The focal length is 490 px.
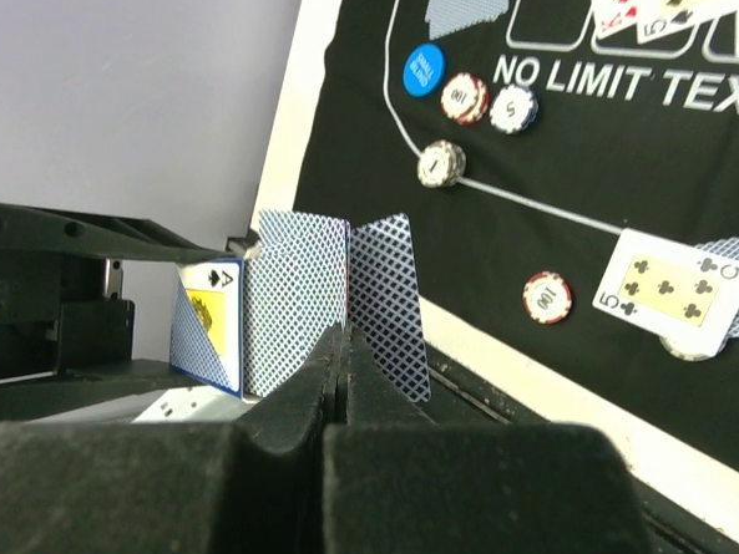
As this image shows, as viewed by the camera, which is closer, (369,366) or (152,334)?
(369,366)

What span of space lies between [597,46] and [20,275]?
41.6 cm

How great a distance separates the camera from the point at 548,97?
1.326 feet

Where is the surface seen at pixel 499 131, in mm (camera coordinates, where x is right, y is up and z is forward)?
(116, 130, 436)

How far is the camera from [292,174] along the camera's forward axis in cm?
65.4

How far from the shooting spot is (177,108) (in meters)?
0.64

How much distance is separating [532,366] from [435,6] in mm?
361

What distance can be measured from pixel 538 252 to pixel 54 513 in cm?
41.4

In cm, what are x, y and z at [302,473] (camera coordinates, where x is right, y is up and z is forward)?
(-0.7, -2.1, 5.2)

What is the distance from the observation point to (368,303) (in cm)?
17.6

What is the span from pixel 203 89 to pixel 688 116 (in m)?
0.56

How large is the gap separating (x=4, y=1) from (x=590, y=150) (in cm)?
58.0

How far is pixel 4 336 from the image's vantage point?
24.0 centimetres

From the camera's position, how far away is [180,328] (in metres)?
0.28

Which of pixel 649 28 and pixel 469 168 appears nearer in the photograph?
pixel 649 28

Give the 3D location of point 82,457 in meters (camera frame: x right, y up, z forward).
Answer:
(-0.020, -0.012, 0.033)

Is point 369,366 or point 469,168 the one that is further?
point 469,168

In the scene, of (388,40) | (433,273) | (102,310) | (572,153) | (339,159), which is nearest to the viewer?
(102,310)

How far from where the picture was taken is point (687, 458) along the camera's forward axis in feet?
1.10

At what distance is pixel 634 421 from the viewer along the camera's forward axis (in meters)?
0.36

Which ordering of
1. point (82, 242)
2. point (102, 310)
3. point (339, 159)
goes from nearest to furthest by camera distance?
point (82, 242) < point (102, 310) < point (339, 159)

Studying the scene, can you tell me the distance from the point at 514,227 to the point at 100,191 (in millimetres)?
509

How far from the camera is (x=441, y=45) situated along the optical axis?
1.576 ft
